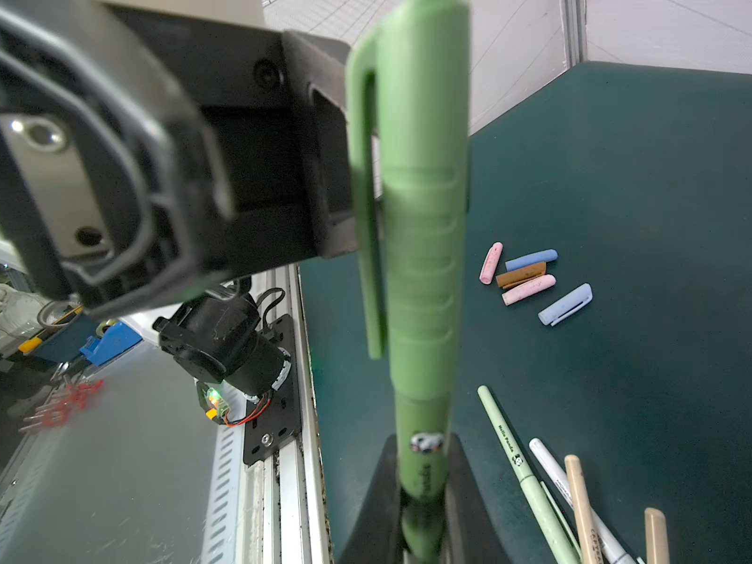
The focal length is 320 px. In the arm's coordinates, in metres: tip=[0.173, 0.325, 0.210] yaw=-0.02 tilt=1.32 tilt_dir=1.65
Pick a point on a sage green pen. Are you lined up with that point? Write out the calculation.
Sage green pen: pixel (421, 424)
Going straight down, the gripper lands at: (524, 562)
Offset right in the picture ≈ 0.014 m (measured in the arm's xy plane; from this camera angle, the point appears left of the landing spot)
Offset up in the picture ≈ -0.009 m (measured in the arm's xy plane; from this camera angle, the point appears above the landing spot)
Picture right, in the arm's axes = (cos(yaw), sin(yaw)) = (cos(-0.02), sin(-0.02)) = (1.000, -0.020)
Picture up, in the arm's axes = (-sin(yaw), cos(yaw)) = (0.020, 1.000)
Move = offset right × picture right + offset up × picture up = 0.014 × (1.000, -0.020) + (-0.009) × (0.020, 1.000) = (0.014, -0.009) m
Target = tip + move = (0.173, 0.325) + (0.014, -0.009) = (0.187, 0.316) m
Distance to move = √(0.014² + (-0.009)²) = 0.017 m
Lined up (within 0.02 m)? 0.017 < 0.02, so yes
